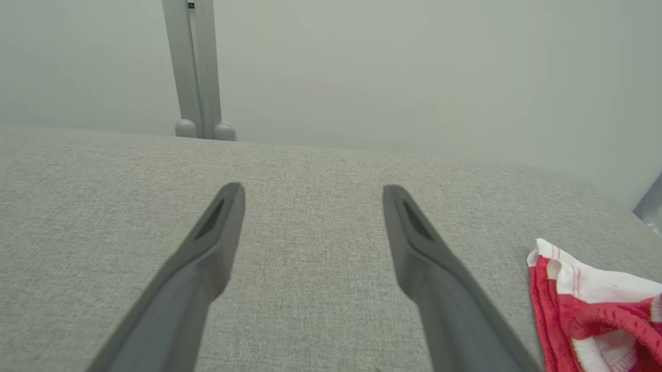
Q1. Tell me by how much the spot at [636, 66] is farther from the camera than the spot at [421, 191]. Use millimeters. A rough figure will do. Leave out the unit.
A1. 287

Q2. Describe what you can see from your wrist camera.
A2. Two dark grey gripper fingers reach in over a flat, grey, fabric-like surface that is mostly bare. A bundle of red and white cloth lies at the right edge, partly out of view. Behind the surface are pale panels with a metal upright between them.

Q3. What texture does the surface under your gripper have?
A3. Finely speckled, woven-looking grey

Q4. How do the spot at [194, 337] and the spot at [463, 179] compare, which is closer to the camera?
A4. spot at [194, 337]

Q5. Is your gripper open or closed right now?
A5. It is open, with a clear gap between the two fingers.

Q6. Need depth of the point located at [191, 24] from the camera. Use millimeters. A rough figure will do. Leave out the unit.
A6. 532

